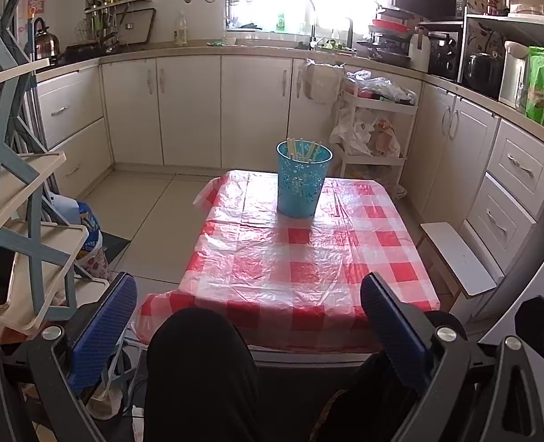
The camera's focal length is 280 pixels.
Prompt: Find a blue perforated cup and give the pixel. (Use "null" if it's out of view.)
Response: (303, 183)

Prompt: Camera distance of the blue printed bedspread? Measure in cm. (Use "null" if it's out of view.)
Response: null

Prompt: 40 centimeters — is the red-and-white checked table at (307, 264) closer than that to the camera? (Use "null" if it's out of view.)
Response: no

